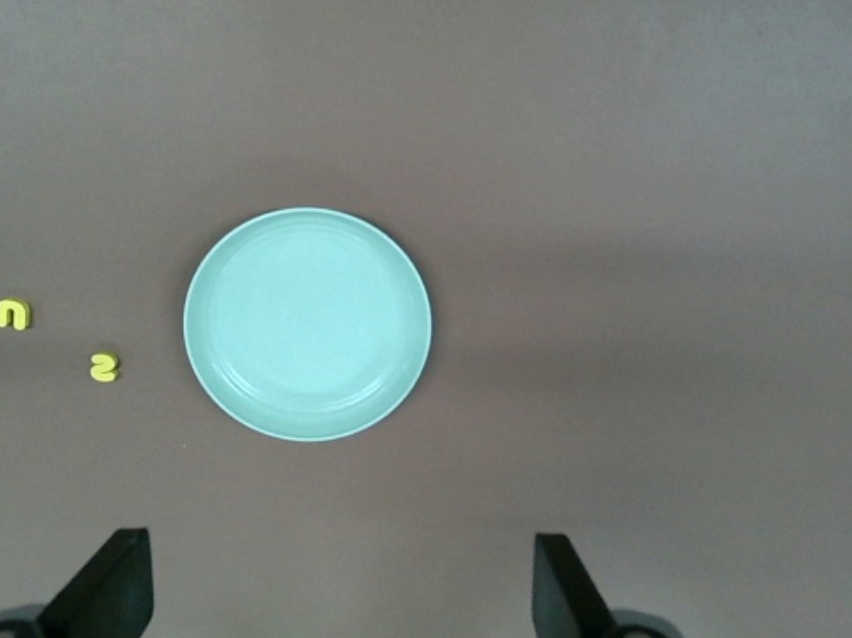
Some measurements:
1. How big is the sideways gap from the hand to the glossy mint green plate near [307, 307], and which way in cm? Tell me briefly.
Roughly 5.5 centimetres left.
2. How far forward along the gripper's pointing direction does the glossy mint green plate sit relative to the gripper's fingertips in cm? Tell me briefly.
About 38.2 centimetres, forward only.
